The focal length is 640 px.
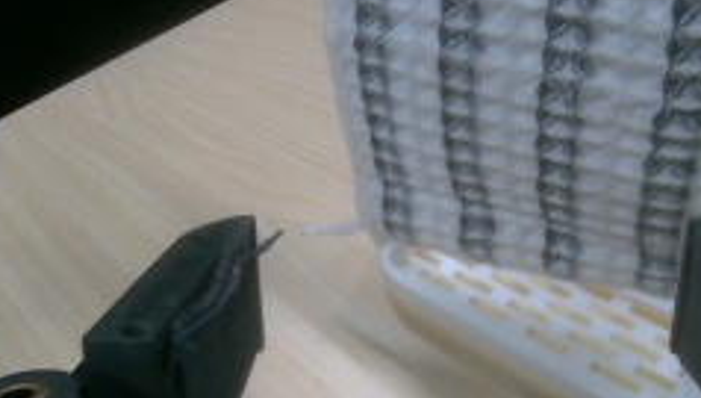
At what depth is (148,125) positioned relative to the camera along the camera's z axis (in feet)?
1.611

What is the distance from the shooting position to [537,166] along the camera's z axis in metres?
0.205

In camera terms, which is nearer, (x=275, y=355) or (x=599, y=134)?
(x=599, y=134)

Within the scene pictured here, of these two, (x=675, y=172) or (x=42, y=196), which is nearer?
(x=675, y=172)

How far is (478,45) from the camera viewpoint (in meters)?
0.189

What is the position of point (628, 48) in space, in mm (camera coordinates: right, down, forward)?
(72, -39, 161)

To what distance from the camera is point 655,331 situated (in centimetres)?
26.6

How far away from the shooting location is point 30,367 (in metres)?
0.341

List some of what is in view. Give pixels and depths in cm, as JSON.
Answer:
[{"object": "cloth", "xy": [566, 66], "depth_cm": 17.6}]

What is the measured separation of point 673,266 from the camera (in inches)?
8.31

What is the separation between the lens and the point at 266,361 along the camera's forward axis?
313 mm

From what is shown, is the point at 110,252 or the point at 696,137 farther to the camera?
the point at 110,252

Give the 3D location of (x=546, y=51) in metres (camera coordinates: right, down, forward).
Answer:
(0.055, -0.041, 0.176)

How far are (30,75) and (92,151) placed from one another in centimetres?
58.4

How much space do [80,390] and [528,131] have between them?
0.523ft

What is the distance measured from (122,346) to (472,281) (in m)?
0.257

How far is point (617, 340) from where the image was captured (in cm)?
26.7

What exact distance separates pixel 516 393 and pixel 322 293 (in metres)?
0.114
